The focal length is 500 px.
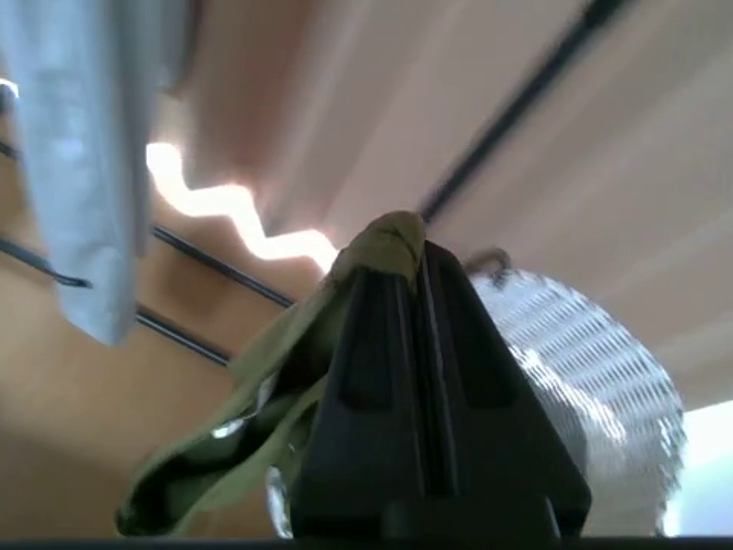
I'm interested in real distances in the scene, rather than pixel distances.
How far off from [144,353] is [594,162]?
69.4cm

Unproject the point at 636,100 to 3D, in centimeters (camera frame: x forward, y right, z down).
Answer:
(53.8, 29.6, -19.2)

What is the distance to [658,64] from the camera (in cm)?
50.3

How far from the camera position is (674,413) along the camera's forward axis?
23.74 inches

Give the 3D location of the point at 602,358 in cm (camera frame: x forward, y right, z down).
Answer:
(61.0, 29.3, 10.3)

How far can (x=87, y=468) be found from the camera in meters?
0.682

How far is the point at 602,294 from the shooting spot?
0.808m

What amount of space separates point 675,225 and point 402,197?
37.7 centimetres

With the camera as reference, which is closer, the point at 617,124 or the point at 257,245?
the point at 617,124

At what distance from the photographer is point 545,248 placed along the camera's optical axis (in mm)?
760

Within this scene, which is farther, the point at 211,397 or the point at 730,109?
the point at 211,397

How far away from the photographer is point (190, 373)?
2.546 ft

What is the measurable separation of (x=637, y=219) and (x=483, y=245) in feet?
0.722

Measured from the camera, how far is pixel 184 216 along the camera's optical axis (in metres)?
0.878

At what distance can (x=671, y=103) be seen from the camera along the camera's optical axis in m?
0.530

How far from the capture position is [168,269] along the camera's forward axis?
0.828 metres

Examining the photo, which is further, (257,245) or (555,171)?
(257,245)

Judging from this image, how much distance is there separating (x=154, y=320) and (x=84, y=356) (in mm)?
109

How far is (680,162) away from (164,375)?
762mm

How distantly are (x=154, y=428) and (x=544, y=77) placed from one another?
0.699 metres

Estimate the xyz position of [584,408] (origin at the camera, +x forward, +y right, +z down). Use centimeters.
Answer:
(66.4, 29.4, 18.1)
